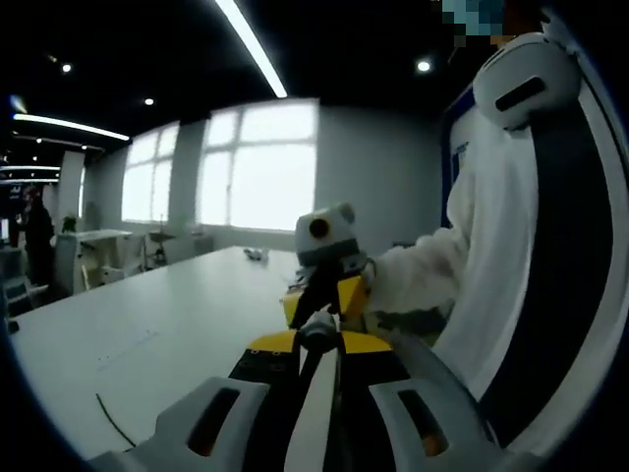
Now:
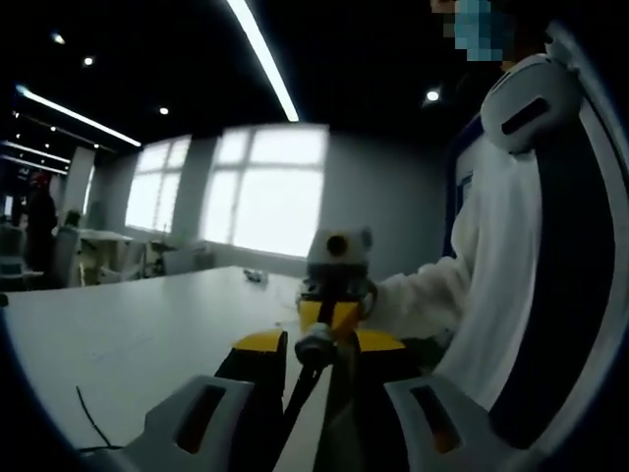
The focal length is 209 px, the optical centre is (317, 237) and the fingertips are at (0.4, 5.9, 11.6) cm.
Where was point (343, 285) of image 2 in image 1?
[339, 266]
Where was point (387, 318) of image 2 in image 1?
[389, 292]
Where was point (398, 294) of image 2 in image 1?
[398, 268]
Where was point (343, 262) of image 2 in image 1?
[329, 243]
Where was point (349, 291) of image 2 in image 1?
[347, 269]
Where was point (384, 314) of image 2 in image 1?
[386, 288]
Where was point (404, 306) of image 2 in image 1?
[405, 279]
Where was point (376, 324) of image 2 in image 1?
[380, 298]
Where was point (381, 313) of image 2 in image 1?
[383, 287]
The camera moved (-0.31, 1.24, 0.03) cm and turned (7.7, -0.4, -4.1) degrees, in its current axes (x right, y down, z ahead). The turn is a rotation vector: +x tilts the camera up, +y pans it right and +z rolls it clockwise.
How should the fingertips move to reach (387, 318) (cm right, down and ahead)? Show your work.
Match in image 1: (389, 292)
Lens distortion: too large to triangulate
Estimated depth: about 31.8 cm
Right of the camera: about 11.8 cm
Down from the camera: about 13.5 cm
From the fingertips = (right, down, depth) - fingertips = (11.8, 13.5, 31.8) - (0.4, 5.9, 11.6) = (11.4, 7.6, 20.2) cm
Between the fingers? no
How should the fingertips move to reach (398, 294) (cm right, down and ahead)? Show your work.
Match in image 1: (398, 268)
Lens distortion: too large to triangulate
Estimated depth: about 33.2 cm
Right of the camera: about 14.0 cm
Down from the camera: about 9.9 cm
From the fingertips = (right, down, depth) - fingertips = (14.0, 9.9, 33.2) - (0.4, 5.9, 11.6) = (13.6, 4.0, 21.6) cm
Between the fingers? no
